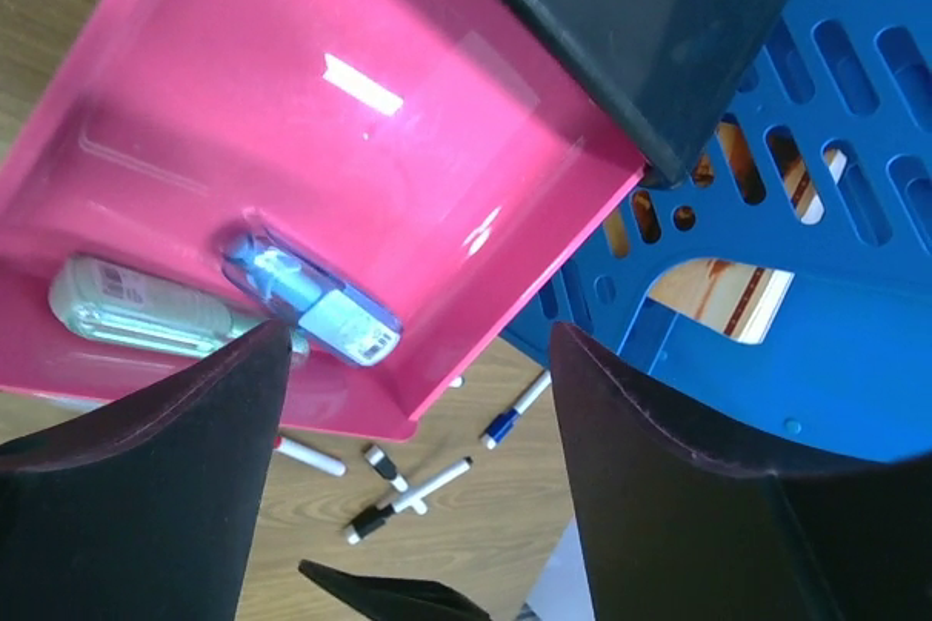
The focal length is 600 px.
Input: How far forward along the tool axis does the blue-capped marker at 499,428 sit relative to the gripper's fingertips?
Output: 14.2 cm.
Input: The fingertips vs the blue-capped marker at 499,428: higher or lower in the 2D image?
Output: Higher.
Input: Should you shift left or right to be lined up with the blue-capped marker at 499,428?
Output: Right.
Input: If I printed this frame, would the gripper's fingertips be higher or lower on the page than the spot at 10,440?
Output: Higher.
